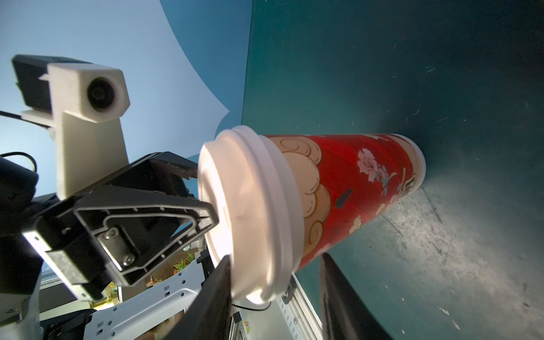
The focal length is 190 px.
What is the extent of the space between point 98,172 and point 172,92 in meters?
0.385

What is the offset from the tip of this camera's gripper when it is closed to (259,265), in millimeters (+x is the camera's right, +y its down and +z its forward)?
(-5, -13, -18)

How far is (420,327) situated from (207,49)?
55.1cm

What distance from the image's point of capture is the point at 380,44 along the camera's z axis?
189 mm

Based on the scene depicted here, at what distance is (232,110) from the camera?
54.6cm

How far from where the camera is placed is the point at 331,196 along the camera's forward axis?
9.5 cm

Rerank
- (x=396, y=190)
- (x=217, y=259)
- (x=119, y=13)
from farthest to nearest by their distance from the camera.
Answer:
(x=119, y=13) > (x=396, y=190) > (x=217, y=259)

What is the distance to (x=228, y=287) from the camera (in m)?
0.084

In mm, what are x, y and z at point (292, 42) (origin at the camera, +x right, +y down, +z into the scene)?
(34, -178, 300)

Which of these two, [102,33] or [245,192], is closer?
[245,192]

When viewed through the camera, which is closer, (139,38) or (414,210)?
(414,210)

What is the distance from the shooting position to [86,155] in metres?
0.128

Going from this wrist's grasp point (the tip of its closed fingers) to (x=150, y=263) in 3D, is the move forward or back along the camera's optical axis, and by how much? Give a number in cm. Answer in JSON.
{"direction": "forward", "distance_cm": 3.1}

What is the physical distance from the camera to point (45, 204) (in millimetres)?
115

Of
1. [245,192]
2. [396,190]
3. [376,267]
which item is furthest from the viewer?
[376,267]

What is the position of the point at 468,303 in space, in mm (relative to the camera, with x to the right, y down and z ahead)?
(158, 104, 153)

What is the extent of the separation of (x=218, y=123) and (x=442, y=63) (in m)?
0.497

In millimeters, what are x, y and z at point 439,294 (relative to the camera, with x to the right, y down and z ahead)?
(149, 107, 168)

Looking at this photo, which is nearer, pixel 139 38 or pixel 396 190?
pixel 396 190

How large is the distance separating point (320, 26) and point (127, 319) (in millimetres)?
514

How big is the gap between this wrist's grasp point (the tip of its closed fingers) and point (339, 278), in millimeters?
34

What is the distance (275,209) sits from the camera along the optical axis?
7.6cm

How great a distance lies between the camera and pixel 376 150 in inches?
5.10

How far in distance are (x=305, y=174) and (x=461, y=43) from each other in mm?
160

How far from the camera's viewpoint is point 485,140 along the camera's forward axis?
13.6 centimetres

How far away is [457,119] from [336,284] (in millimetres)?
158

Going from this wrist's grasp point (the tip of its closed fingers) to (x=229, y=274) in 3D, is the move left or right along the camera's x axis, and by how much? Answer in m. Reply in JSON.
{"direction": "left", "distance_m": 0.019}
